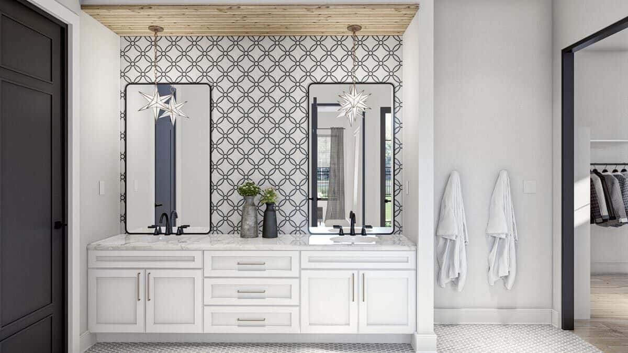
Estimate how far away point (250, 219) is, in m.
3.375
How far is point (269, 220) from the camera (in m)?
3.381
